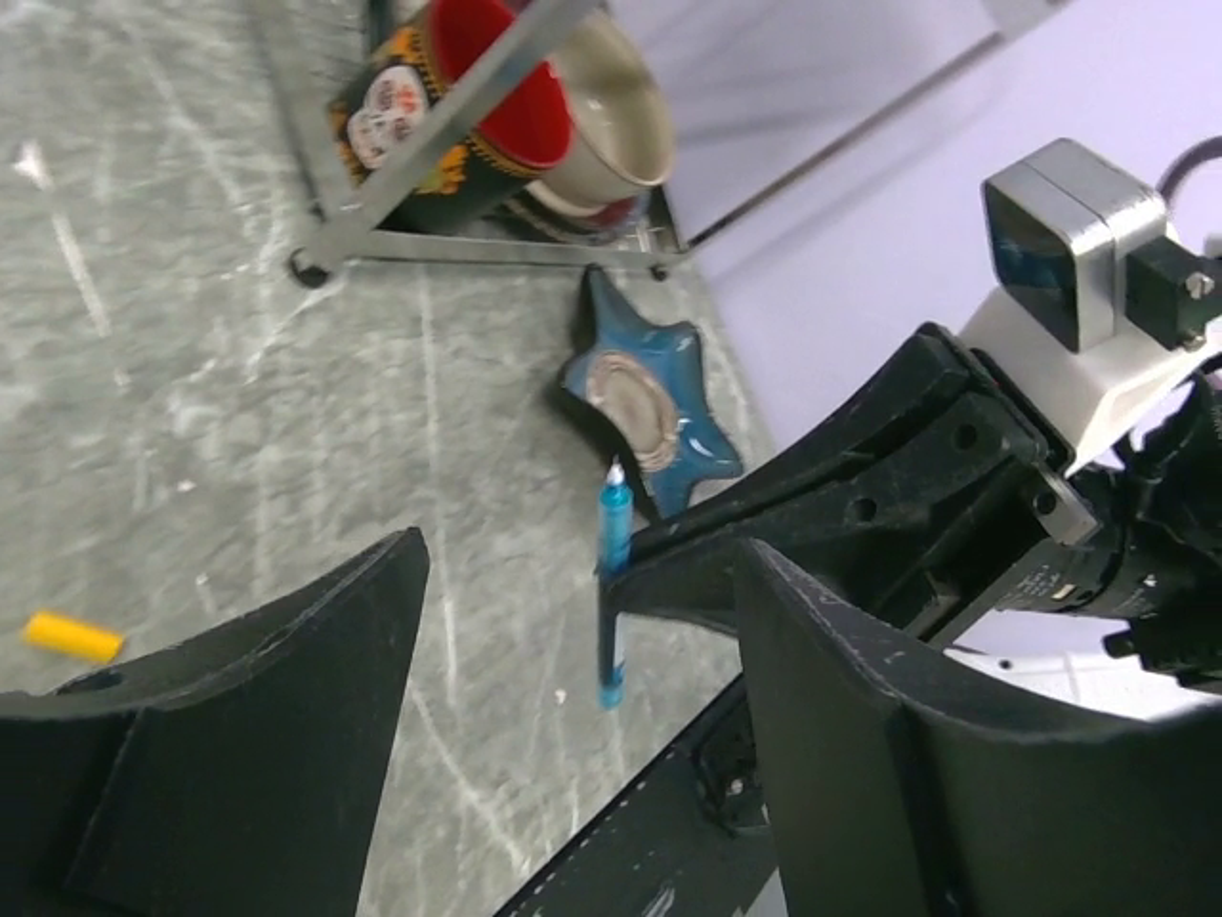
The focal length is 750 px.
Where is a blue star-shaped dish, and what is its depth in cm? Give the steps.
Pixel: (634, 373)
Opposite edges: (585, 275), (694, 483)
Apparent size = sqrt((694 - 585)^2 + (483 - 275)^2) = 235 px
Actual size: about 18.5 cm
Distance = focal length * actual size / apparent size = 750 * 18.5 / 235 = 59.0 cm
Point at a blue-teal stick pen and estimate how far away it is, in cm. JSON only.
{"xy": [617, 495], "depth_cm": 21.0}
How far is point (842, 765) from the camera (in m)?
0.08
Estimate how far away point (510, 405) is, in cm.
51.9
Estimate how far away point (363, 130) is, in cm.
40.2
